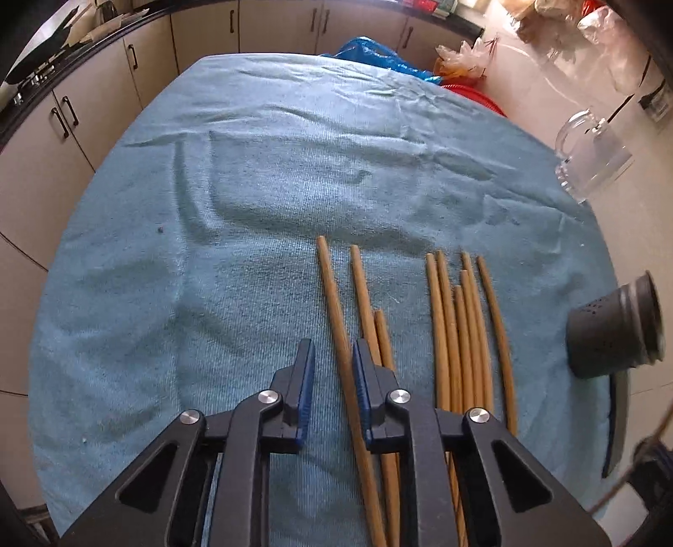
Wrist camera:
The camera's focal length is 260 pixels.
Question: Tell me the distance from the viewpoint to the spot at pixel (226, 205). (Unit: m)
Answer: about 0.150 meters

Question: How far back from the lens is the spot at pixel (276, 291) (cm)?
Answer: about 13.6 centimeters

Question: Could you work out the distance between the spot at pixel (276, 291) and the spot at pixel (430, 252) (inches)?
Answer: about 4.0 inches

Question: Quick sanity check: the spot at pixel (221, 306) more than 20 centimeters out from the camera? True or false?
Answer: false

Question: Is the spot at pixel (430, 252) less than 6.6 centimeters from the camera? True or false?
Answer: false

